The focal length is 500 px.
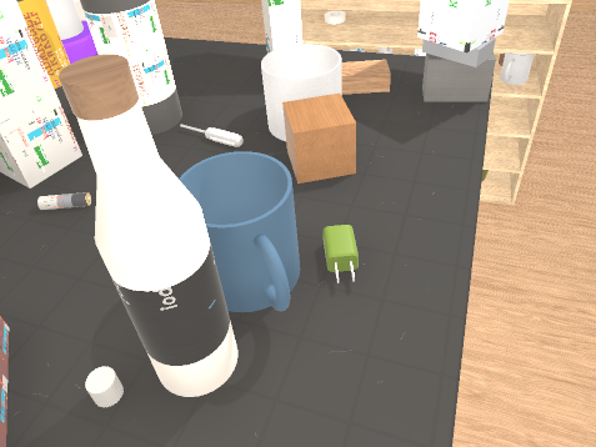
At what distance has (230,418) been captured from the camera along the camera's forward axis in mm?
337

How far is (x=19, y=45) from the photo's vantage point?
1.551ft

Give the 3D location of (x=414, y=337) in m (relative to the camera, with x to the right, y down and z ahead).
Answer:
(0.086, 0.084, 0.373)

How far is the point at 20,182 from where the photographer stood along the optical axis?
1.791 feet

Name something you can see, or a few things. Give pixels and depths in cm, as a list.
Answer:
- plug [340,249]: 41.3 cm
- block [365,76]: 62.6 cm

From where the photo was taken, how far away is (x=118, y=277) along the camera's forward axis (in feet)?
0.888

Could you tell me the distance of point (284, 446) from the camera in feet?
1.057

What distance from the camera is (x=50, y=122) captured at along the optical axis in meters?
0.530

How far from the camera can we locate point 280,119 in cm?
55.5

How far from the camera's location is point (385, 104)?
2.028 ft

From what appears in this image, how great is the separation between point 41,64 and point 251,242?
32.7 cm

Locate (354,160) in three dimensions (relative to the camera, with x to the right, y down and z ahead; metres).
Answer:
(0.057, -0.065, 0.508)

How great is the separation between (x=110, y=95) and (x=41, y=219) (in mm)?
346
